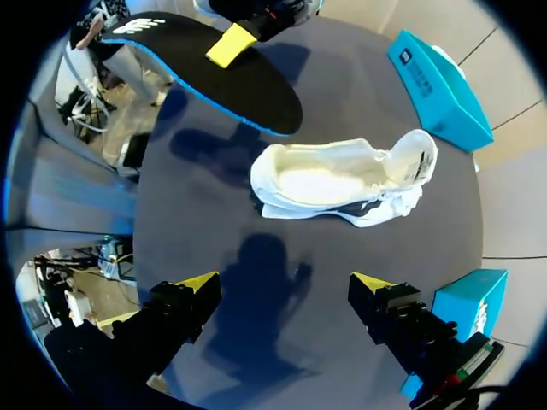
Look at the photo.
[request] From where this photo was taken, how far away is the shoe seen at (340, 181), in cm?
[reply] 27.8 cm
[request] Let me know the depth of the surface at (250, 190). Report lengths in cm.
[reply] 27.8 cm
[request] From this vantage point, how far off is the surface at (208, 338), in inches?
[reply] 9.3 in
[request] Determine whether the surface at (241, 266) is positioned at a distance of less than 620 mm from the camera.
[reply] yes
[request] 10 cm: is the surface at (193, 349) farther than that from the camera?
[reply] yes
